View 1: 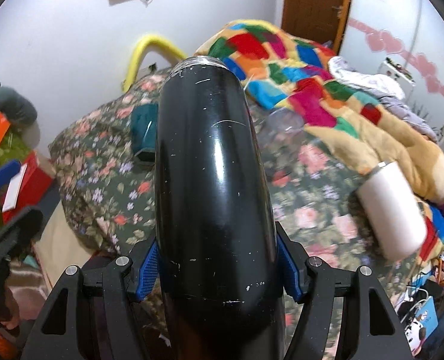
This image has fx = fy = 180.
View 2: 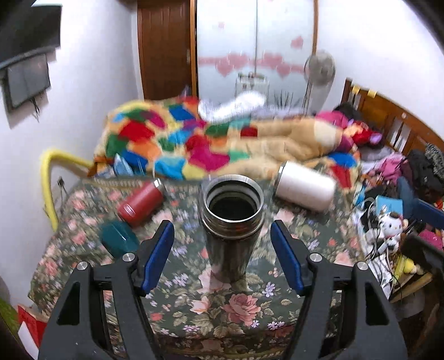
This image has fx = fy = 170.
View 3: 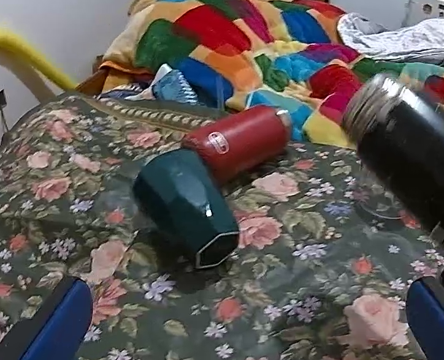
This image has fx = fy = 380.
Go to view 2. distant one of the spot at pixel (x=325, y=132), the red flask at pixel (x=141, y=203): The spot at pixel (x=325, y=132)
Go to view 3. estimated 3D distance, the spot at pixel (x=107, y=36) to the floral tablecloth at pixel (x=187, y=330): 1838 millimeters
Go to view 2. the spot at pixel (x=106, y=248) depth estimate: 262 millimeters
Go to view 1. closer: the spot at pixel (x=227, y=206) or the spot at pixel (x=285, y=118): The spot at pixel (x=227, y=206)
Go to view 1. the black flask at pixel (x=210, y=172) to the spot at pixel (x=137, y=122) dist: 238 millimeters
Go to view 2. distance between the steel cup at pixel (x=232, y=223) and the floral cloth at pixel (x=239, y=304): 207 millimeters
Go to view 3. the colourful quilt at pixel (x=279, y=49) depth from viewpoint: 923 millimeters
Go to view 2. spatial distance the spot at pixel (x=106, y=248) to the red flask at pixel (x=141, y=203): 127 millimeters
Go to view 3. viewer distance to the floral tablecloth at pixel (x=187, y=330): 271 millimeters
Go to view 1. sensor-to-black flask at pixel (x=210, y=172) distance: 77 millimeters
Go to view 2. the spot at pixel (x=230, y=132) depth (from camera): 804 millimeters
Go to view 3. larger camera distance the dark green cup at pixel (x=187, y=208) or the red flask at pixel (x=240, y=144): The red flask
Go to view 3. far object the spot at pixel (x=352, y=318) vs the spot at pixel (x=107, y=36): The spot at pixel (x=107, y=36)
